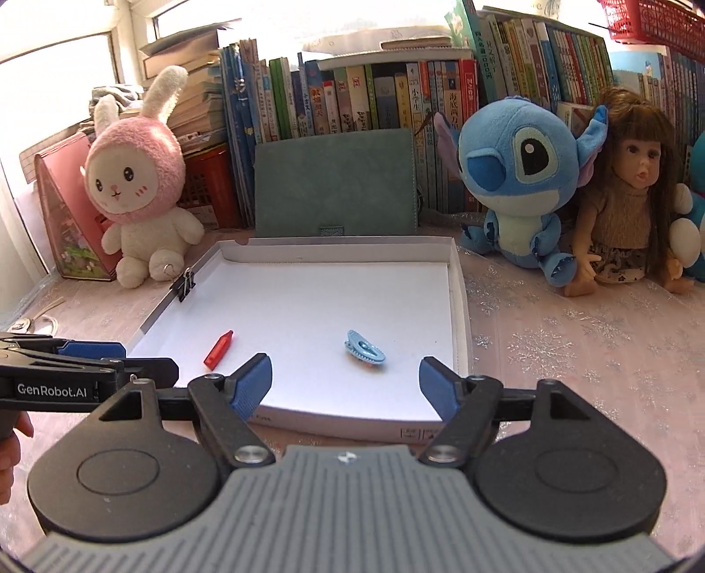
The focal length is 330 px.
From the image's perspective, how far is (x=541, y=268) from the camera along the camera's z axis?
1.020 feet

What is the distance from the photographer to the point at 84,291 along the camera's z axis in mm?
419

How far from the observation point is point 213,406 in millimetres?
74

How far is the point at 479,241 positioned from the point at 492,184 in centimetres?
8.8

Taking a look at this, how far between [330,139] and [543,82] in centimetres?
31.6

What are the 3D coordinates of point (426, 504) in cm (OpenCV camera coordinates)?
(1.2, 3.6, 4.3)

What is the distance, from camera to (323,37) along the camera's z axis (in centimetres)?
49.8

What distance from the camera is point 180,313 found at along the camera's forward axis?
33.3cm

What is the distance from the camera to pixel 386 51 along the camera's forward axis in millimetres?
342

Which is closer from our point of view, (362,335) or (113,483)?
(113,483)

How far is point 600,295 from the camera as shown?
0.928 feet

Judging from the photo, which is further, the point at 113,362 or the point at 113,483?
the point at 113,362

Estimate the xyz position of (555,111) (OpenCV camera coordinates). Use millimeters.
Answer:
(294, -242, 354)

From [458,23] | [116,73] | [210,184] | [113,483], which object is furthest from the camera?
[116,73]

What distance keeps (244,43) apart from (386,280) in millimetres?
365

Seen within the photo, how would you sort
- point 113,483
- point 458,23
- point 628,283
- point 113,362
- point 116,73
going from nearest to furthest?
point 113,483 → point 113,362 → point 628,283 → point 458,23 → point 116,73

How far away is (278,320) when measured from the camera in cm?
31.9

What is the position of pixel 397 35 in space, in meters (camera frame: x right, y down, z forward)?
(0.087, -0.443, 0.468)

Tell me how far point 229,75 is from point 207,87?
3.5 cm

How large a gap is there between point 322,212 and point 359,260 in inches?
3.18

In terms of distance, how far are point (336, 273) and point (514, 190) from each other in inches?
8.31

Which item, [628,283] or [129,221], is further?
[129,221]

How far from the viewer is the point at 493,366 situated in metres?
0.244
